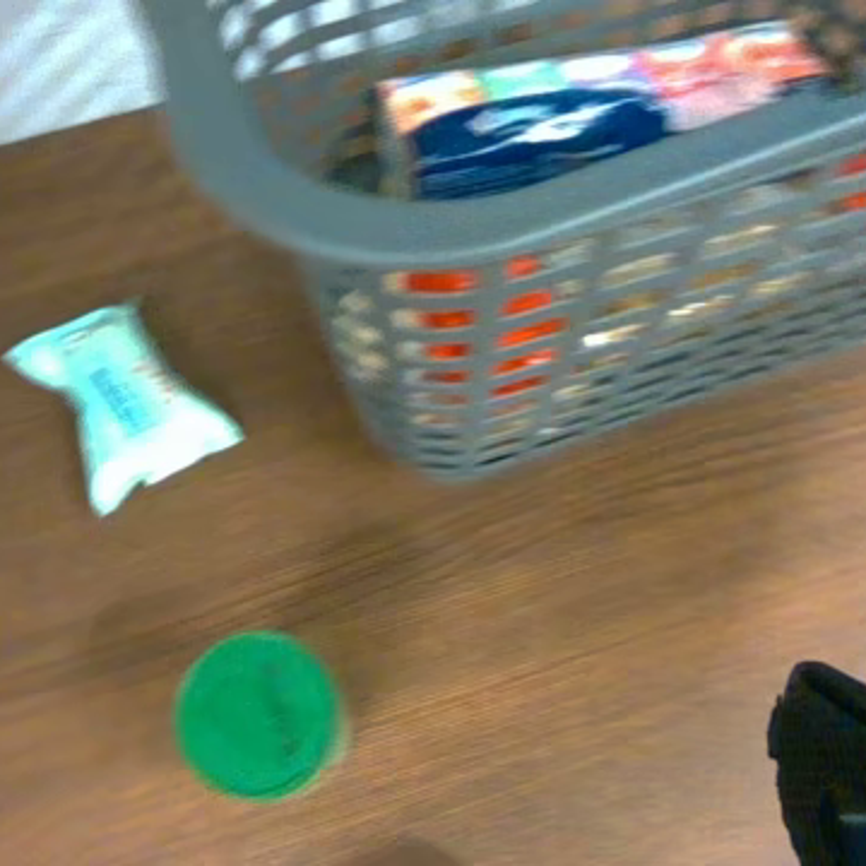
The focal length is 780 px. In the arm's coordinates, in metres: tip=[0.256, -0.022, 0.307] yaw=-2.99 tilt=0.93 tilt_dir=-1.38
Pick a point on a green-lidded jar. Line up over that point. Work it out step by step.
Green-lidded jar: at (261, 708)
Spot straight below the gripper: (429, 801)
Gap right in the picture ≈ -0.068 m
Gap up in the picture ≈ 0.033 m
Picture right, in the arm's axes = (cos(yaw), sin(yaw)) = (cos(-2.99), sin(-2.99)) = (-0.989, -0.151)
Picture up, in the arm's axes = (-sin(yaw), cos(yaw)) = (0.151, -0.989)
Move = gap right * picture right + gap up * picture up = -0.068 * (-0.989, -0.151) + 0.033 * (0.151, -0.989) = (0.072, -0.022) m
Target = tip + move = (0.256, -0.022) + (0.072, -0.022) = (0.328, -0.044) m
Distance to move = sqrt(0.072^2 + (-0.022)^2) = 0.075 m
Lined up already (within 0.02 m)? 0.075 >= 0.02, so no
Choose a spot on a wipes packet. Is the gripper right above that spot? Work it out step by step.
Wipes packet: at (147, 424)
Spot straight below the gripper: (429, 801)
Gap right in the picture ≈ -0.158 m
Gap up in the picture ≈ 0.193 m
Picture right, in the arm's axes = (cos(yaw), sin(yaw)) = (cos(-2.99), sin(-2.99)) = (-0.989, -0.151)
Picture up, in the arm's axes = (-sin(yaw), cos(yaw)) = (0.151, -0.989)
Move = gap right * picture right + gap up * picture up = -0.158 * (-0.989, -0.151) + 0.193 * (0.151, -0.989) = (0.185, -0.167) m
Target = tip + move = (0.256, -0.022) + (0.185, -0.167) = (0.441, -0.189) m
Distance to move = sqrt(0.185^2 + (-0.167)^2) = 0.249 m
Lined up (within 0.02 m)? 0.249 >= 0.02, so no
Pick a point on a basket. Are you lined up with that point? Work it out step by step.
Basket: at (725, 253)
Spot straight below the gripper: (429, 801)
Gap right in the picture ≈ 0.106 m
Gap up in the picture ≈ 0.162 m
Picture right, in the arm's axes = (cos(yaw), sin(yaw)) = (cos(-2.99), sin(-2.99)) = (-0.989, -0.151)
Picture up, in the arm's axes = (-sin(yaw), cos(yaw)) = (0.151, -0.989)
Move = gap right * picture right + gap up * picture up = 0.106 * (-0.989, -0.151) + 0.162 * (0.151, -0.989) = (-0.080, -0.176) m
Target = tip + move = (0.256, -0.022) + (-0.080, -0.176) = (0.176, -0.198) m
Distance to move = sqrt((-0.080)^2 + (-0.176)^2) = 0.193 m
Lined up (within 0.02 m)? 0.193 >= 0.02, so no
